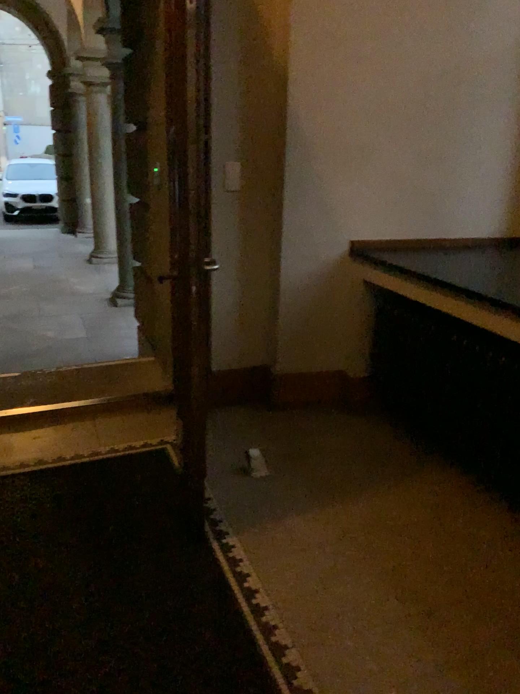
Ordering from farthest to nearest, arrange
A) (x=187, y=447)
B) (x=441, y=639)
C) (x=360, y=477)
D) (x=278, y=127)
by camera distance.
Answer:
(x=278, y=127) > (x=360, y=477) > (x=187, y=447) > (x=441, y=639)

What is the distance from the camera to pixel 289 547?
2121 mm

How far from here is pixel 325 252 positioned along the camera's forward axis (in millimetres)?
3039

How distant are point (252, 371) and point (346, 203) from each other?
1.07 metres

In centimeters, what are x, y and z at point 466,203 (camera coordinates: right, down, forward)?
(113, -74, 313)

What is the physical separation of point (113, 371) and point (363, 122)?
6.70 feet

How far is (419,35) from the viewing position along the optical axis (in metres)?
2.77

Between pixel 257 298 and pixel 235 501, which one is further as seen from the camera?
pixel 257 298

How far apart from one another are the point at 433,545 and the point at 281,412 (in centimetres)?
122

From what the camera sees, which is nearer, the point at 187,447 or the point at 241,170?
the point at 187,447

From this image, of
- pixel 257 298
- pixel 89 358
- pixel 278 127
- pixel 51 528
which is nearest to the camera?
pixel 51 528

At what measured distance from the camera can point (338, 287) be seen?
10.2 feet

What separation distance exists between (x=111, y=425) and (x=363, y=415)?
1.36 m

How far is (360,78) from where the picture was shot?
9.13 ft

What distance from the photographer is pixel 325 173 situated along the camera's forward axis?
290cm

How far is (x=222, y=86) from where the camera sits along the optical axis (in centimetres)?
274

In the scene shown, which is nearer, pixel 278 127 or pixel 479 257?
pixel 278 127

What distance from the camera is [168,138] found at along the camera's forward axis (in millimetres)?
1722

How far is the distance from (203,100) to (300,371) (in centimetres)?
180

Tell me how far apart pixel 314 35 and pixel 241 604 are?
8.01 feet

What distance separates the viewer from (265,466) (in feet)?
8.77

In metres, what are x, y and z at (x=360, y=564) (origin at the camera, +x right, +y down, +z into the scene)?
(0.36, 0.80, 2.05)

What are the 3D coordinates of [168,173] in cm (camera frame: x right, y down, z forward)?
(-28, -51, 175)
